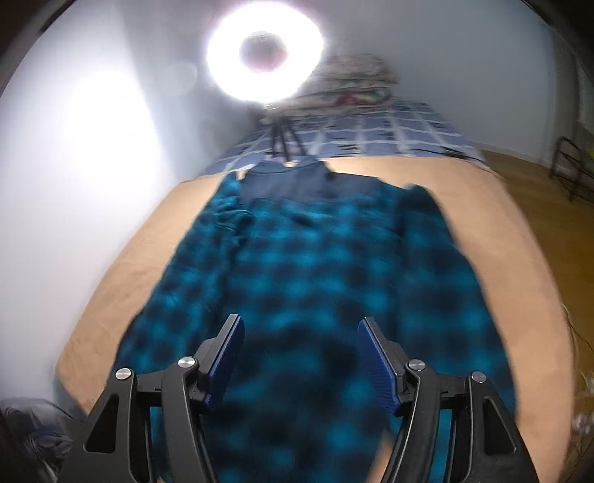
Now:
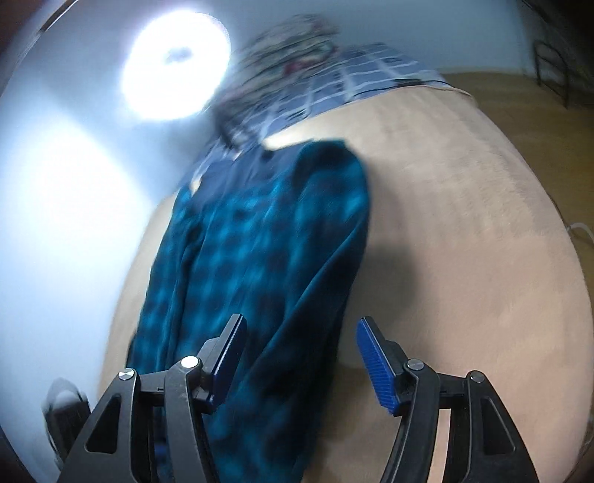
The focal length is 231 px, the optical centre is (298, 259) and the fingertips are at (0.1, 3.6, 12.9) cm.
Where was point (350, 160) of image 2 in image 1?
[436, 210]
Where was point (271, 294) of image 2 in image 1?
[350, 307]
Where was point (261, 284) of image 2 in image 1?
[340, 294]
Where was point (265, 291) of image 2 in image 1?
[344, 301]
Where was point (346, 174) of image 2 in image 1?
[434, 221]
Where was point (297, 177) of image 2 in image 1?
[377, 207]
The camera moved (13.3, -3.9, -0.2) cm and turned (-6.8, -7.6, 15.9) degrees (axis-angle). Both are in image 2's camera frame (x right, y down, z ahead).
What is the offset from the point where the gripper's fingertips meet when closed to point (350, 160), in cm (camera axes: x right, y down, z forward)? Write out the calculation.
Match in image 1: (436, 210)
Lens distortion: too large to triangulate
Depth by eye ≈ 26.4 cm
Right of the camera ≈ 6.6 cm
Down from the camera ≈ -12.3 cm
Offset = (right, down, depth) − fingertips = (6.6, -12.3, 26.4) − (0.1, 3.6, 12.9) = (6.5, -15.9, 13.5) cm
Between the fingers? no
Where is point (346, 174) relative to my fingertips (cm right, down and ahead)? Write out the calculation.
Match in image 1: (434, 221)
Lens distortion: too large to triangulate
Depth by eye ≈ 26.1 cm
Right of the camera ≈ 5.9 cm
Down from the camera ≈ -10.2 cm
Offset = (right, down, depth) − fingertips = (5.9, -10.2, 26.1) − (0.1, 3.6, 12.9) = (5.8, -13.8, 13.2) cm
Between the fingers? no
